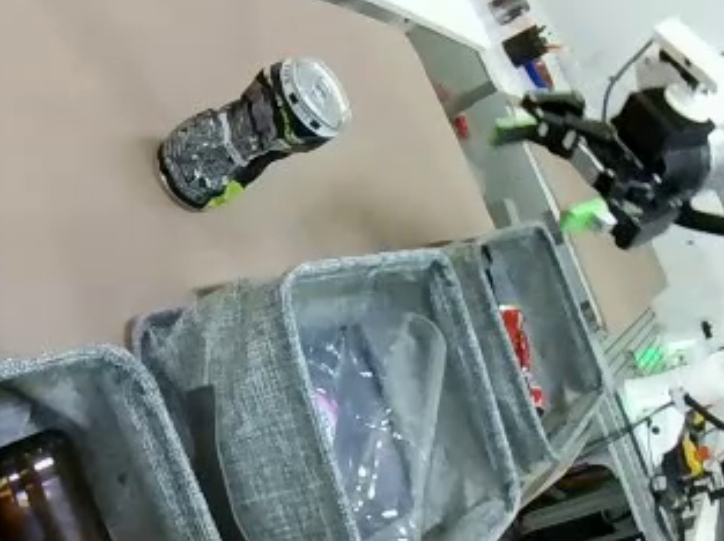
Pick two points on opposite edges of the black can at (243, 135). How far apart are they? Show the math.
Real size ≈ 13.3 cm
Edges: (165, 181), (337, 81)
Size in the image = √((337 − 165)² + (181 − 81)²) = 199 px
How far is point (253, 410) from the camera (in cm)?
42.9
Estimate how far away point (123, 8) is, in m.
0.593
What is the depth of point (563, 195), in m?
1.812
